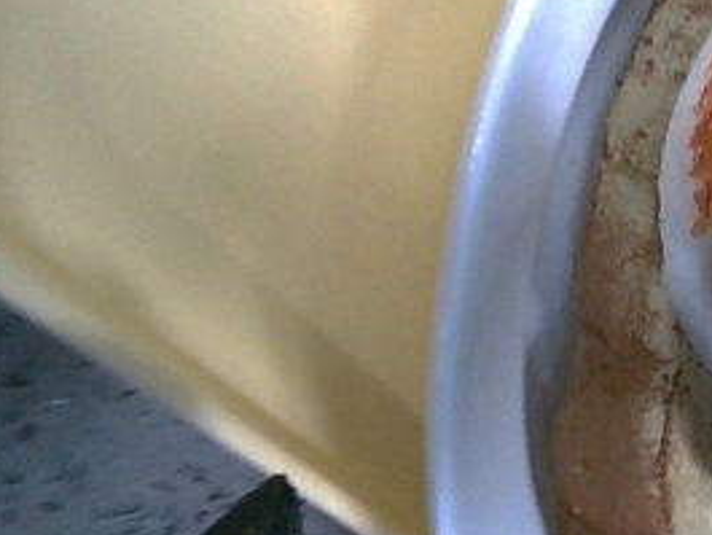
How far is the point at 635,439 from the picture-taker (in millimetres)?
138

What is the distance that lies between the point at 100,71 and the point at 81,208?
0.56 inches

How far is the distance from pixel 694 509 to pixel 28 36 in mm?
99

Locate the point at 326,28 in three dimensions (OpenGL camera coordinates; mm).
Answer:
(-3, 29, -136)

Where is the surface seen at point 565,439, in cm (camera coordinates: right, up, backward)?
(2.9, -2.4, -14.5)

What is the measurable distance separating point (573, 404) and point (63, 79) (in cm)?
7.6

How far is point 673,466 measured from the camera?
0.450 feet

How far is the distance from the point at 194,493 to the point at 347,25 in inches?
2.42

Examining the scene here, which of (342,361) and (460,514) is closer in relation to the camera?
(460,514)

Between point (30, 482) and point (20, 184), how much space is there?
0.114 feet

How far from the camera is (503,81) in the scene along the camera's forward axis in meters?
0.11

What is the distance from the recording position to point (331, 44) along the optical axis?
137mm

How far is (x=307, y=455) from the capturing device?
135 mm

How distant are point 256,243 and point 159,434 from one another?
0.085 feet

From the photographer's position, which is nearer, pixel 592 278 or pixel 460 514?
pixel 460 514

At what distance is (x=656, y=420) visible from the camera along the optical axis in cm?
13.7

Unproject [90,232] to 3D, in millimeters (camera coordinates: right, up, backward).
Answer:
(-27, 3, -119)

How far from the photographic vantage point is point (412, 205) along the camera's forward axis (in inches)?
5.85

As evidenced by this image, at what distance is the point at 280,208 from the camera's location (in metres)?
0.14

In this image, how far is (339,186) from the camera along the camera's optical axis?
0.14 metres

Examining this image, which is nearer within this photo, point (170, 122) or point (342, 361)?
point (170, 122)
